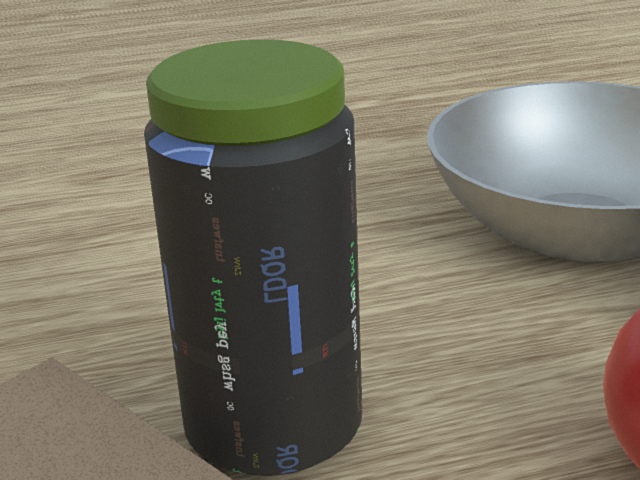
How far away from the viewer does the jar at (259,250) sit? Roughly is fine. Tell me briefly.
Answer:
Looks like 34 cm.
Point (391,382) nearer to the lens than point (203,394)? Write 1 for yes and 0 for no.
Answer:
0
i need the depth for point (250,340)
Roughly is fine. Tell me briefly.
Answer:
35 cm or so.
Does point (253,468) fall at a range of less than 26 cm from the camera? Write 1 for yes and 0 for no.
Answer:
0
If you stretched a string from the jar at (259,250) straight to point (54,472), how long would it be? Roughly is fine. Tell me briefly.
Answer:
That's roughly 11 cm.
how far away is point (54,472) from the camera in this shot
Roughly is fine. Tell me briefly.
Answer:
Close to 37 cm.
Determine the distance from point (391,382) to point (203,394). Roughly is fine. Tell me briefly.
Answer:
Best guess: 10 cm.
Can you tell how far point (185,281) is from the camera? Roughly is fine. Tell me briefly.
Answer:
About 35 cm from the camera.
